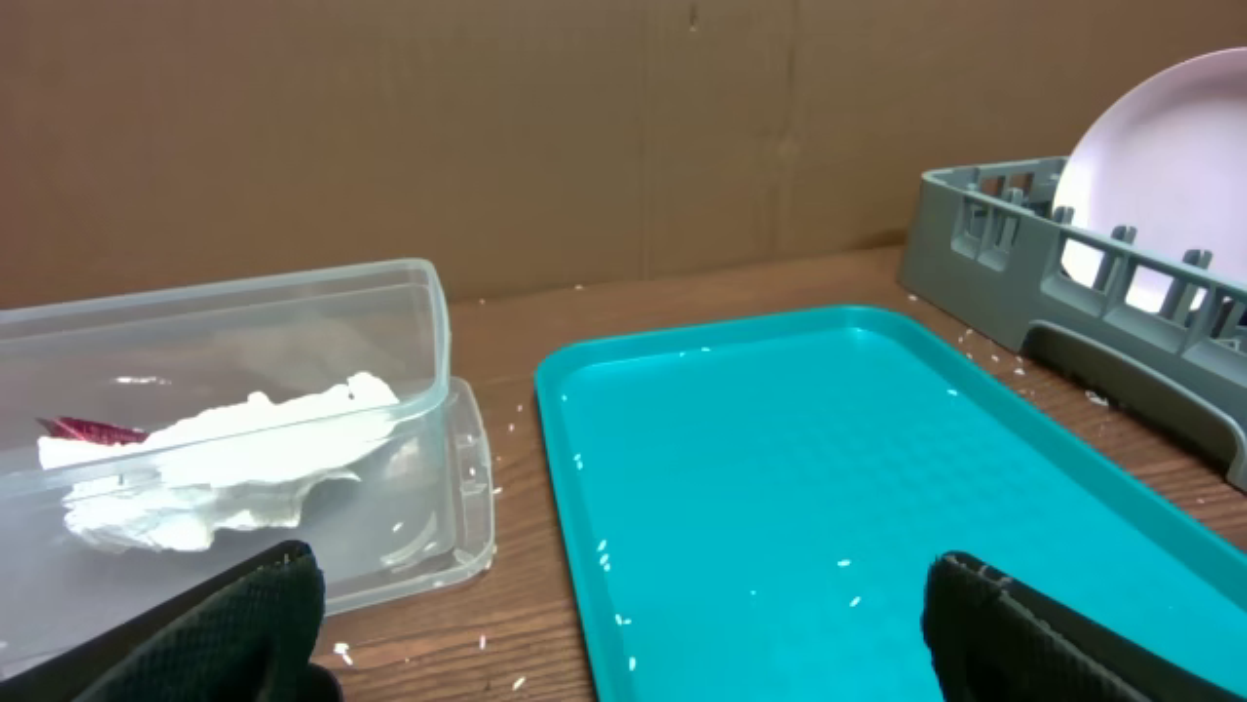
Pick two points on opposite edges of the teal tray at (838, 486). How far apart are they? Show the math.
Real size: about 32.2 cm
Edge pixels: (558, 503), (1170, 503)
Size in the image = 1170 - 558 = 612 px
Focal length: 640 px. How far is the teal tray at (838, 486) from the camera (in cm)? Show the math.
Depth = focal length * real size / size in the image = 640 * 32.2 / 612 = 33.7 cm
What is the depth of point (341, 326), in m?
0.416
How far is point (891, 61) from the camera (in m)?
0.600
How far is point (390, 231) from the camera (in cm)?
56.3
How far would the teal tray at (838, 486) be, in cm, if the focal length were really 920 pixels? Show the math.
Depth = focal length * real size / size in the image = 920 * 32.2 / 612 = 48.4 cm
